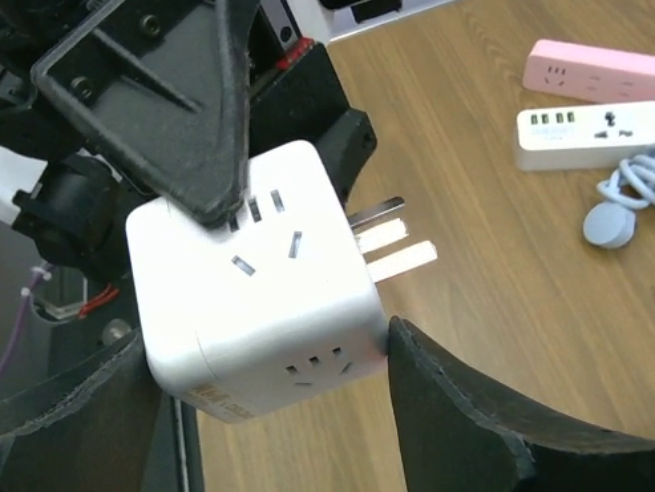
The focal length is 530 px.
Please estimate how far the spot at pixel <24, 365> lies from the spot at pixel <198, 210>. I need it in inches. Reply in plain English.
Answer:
Straight-line distance, the spot at pixel <24, 365> to the spot at pixel <198, 210>: 19.1 in.
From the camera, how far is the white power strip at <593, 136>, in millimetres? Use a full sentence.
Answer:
Measured from the camera, the white power strip at <593, 136> is 481 mm away.
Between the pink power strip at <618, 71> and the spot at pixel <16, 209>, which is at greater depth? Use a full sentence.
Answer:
Of the pink power strip at <618, 71> and the spot at pixel <16, 209>, the more remote from the camera is the pink power strip at <618, 71>.
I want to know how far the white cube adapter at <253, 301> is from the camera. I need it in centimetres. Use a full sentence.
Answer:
The estimated depth of the white cube adapter at <253, 301> from the camera is 12.3 cm.
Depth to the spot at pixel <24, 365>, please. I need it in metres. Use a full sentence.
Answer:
The range from the camera to the spot at pixel <24, 365> is 0.505 m.
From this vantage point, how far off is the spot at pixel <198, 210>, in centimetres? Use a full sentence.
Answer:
The range from the camera to the spot at pixel <198, 210> is 12.8 cm.
